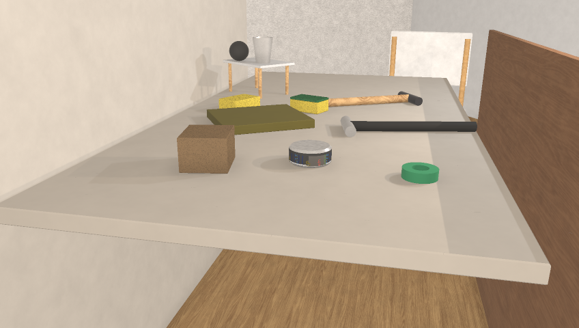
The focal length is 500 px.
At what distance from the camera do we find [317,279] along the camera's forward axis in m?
1.882

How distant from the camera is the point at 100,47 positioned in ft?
3.749

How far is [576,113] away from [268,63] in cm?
93.7

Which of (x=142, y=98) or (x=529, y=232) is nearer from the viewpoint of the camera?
(x=529, y=232)

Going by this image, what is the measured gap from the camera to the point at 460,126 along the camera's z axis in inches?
47.68

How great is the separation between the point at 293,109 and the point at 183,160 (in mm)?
509

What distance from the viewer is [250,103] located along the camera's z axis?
1436 millimetres

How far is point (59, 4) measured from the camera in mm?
996

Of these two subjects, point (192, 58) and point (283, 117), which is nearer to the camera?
point (283, 117)

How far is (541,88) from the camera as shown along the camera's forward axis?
1221 mm

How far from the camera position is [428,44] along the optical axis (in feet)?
8.685

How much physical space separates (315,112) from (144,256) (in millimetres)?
640

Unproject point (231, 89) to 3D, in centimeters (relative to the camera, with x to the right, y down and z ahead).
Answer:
(-20.5, -26.3, 174.5)

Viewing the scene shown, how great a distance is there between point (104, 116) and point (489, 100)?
1393 millimetres

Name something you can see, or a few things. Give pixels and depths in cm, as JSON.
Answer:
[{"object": "cup", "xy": [262, 49], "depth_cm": 161.0}, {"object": "ball", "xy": [239, 50], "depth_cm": 165.4}, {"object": "sponge", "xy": [309, 103], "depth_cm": 140.9}, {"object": "hammer", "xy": [405, 126], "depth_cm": 121.1}]

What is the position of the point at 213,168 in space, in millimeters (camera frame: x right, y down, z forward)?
(-141, 8, 921)

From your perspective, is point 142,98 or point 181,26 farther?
point 181,26

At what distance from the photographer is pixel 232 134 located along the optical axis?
97.6 centimetres
